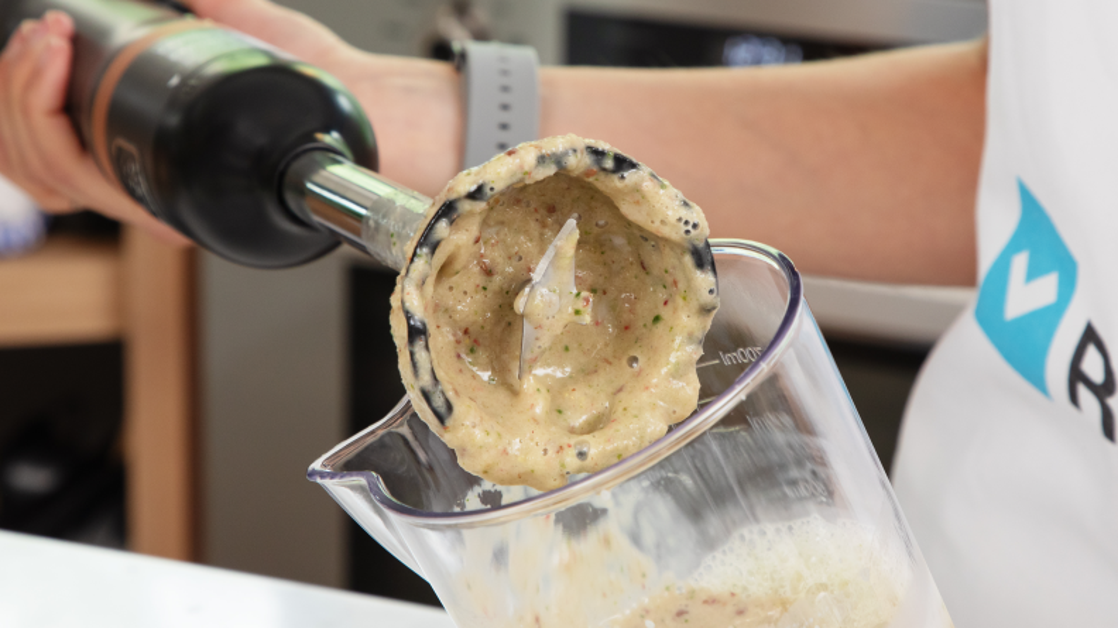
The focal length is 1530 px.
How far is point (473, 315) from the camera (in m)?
0.322
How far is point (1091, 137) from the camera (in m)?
0.379
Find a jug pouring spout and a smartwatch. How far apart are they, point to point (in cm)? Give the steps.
Jug pouring spout: pixel (364, 490), depth ≈ 31.9 cm
Smartwatch: pixel (497, 98), depth ≈ 50.0 cm
Difference across the image ≈ 10.9 cm
Depth difference = 50.0 − 31.9 = 18.1 cm
Distance = √(difference across the image² + depth difference²) = √(10.9² + 18.1²) = 21.1 cm
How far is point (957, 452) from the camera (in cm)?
43.6
